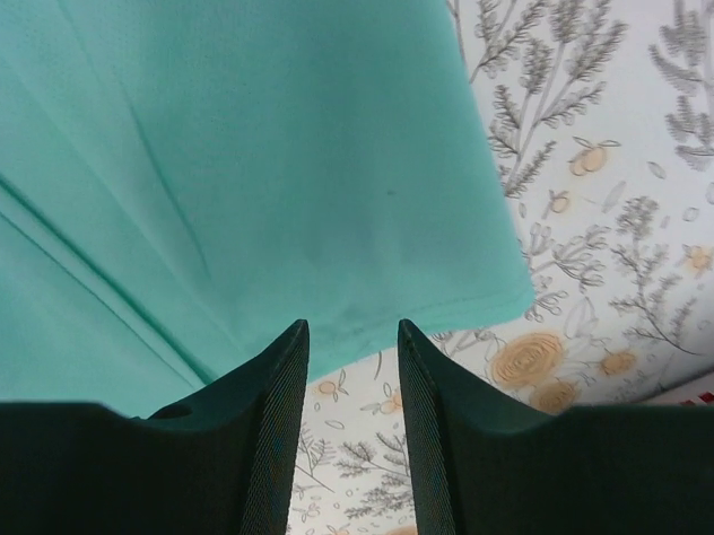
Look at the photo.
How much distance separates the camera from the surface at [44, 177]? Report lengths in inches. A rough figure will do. 6in
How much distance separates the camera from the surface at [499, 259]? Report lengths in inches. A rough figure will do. 7in
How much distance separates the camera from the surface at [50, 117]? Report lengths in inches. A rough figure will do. 5in
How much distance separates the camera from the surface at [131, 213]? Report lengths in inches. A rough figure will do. 6in
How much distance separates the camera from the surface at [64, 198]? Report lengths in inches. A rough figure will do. 6in
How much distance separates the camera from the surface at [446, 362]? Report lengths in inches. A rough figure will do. 4in
